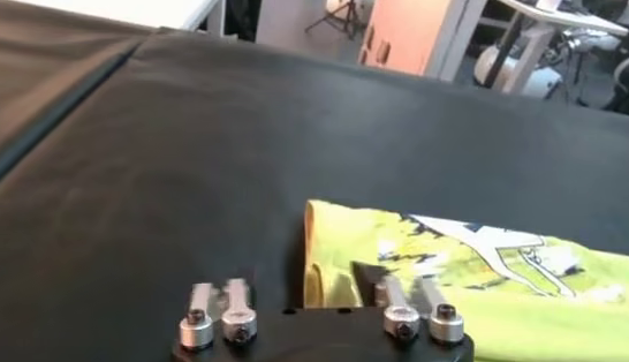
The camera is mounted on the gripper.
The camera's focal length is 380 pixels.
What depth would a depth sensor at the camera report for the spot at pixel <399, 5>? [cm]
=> ~149.3 cm
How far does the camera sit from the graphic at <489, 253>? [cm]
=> ~29.3 cm
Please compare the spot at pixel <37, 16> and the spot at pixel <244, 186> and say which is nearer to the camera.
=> the spot at pixel <244, 186>
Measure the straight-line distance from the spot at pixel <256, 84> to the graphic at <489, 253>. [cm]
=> ~32.8 cm
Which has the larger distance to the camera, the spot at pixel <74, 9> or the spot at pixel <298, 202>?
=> the spot at pixel <74, 9>
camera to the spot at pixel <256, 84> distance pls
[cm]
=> ~47.8 cm
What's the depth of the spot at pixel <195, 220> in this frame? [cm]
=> ~28.5 cm
